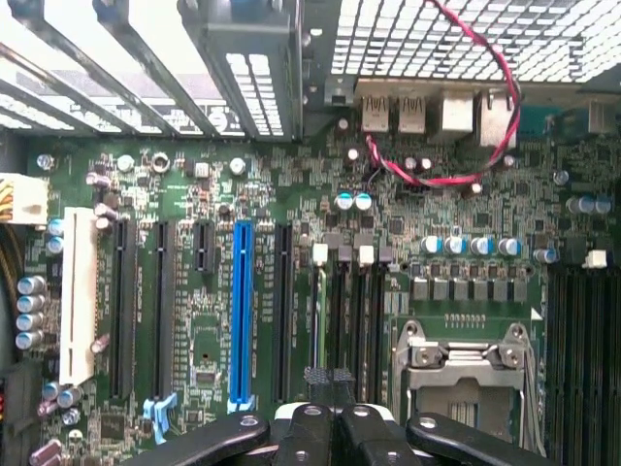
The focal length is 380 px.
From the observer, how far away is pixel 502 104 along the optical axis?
17.1 centimetres

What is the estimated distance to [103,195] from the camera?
19.6cm

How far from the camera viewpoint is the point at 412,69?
0.513ft

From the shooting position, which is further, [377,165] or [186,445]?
[377,165]

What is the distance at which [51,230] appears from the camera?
7.43 inches

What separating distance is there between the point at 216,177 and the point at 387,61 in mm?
100

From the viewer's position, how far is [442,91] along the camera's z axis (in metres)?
0.172

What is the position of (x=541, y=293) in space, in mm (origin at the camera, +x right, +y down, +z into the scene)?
(123, 30, 200)

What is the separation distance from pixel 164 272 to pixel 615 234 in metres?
0.236

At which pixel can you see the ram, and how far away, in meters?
(318, 311), 0.193 meters

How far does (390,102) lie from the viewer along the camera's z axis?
0.188 metres

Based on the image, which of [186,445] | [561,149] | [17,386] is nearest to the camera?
[186,445]

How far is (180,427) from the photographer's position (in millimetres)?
197

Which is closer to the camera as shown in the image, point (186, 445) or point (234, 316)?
point (186, 445)

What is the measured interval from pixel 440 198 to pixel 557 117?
7.3 centimetres

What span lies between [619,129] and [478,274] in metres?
0.109

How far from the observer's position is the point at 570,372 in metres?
0.198

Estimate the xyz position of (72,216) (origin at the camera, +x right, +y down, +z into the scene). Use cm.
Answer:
(-11.5, -1.0, 18.3)
